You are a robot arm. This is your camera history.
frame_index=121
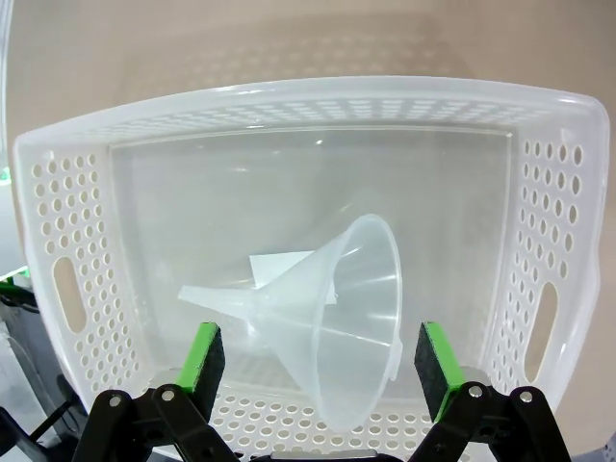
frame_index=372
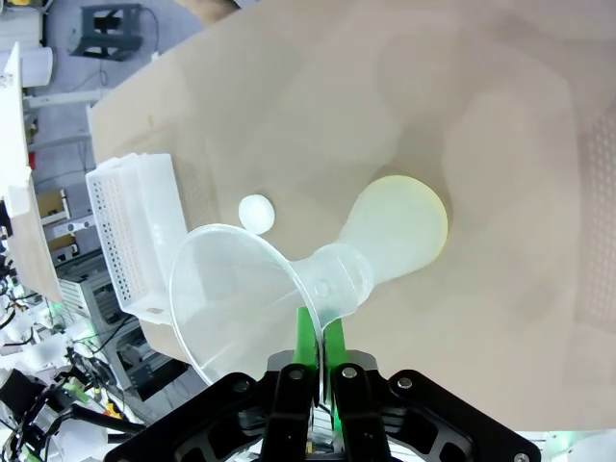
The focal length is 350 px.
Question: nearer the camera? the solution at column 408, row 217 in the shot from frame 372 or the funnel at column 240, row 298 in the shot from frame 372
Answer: The funnel

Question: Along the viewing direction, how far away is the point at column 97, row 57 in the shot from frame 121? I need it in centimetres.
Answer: 20.4 cm

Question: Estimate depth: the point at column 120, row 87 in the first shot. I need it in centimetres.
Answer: 20.7 cm

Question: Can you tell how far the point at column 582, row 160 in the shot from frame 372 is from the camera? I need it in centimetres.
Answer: 26.0 cm

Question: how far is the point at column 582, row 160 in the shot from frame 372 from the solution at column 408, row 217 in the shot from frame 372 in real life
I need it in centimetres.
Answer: 19.1 cm

